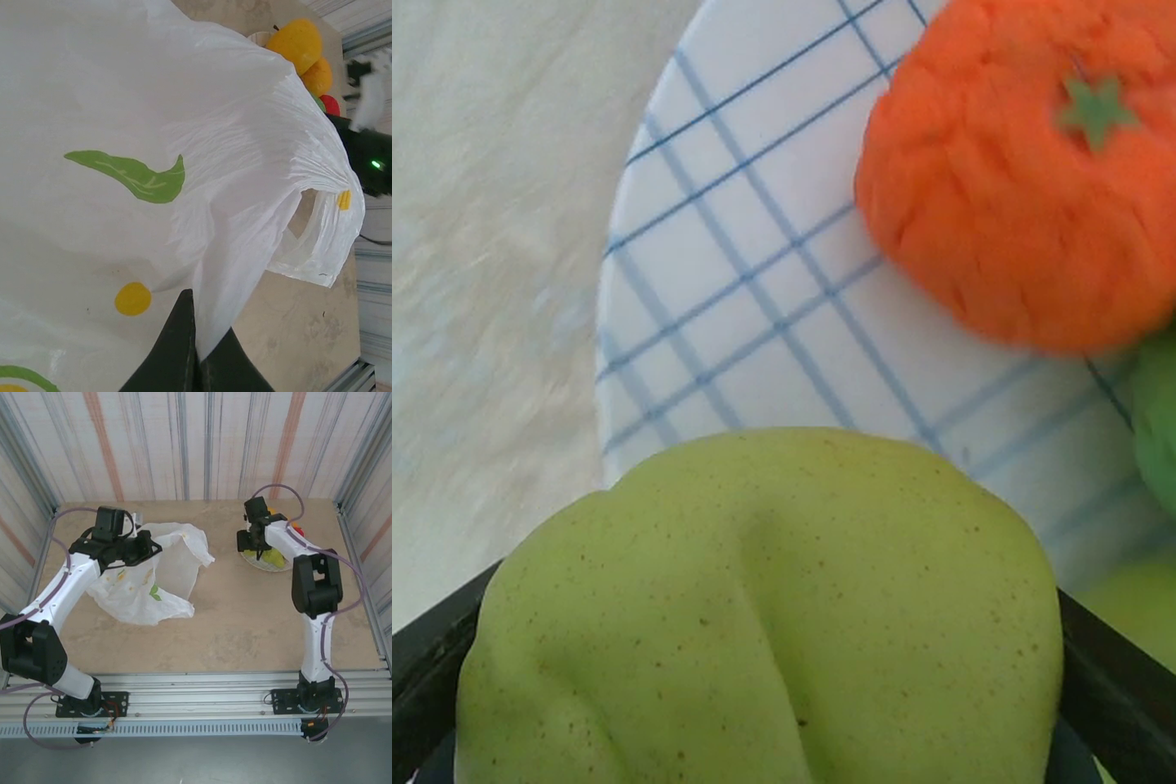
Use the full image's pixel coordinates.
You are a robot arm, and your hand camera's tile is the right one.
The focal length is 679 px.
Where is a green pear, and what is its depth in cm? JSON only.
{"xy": [760, 621], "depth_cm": 7.1}
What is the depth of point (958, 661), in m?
0.069
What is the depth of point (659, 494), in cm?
8.0
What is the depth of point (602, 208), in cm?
14.7
